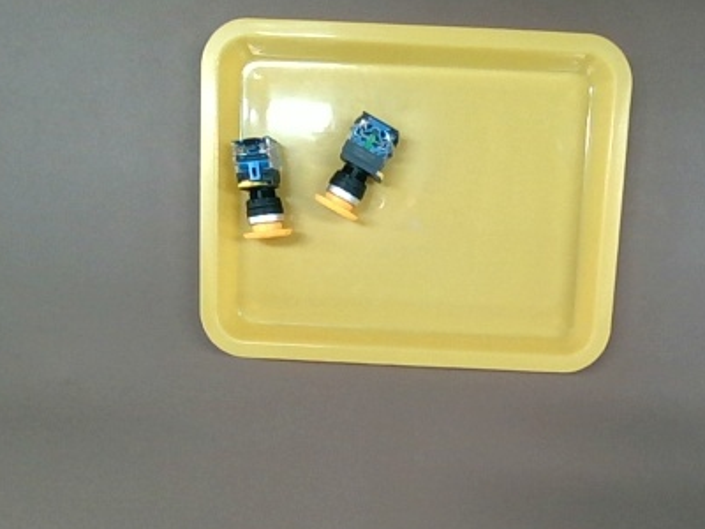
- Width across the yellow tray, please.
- 33.7 centimeters.
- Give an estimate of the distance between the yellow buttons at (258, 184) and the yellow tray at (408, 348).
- 17.7 centimeters.
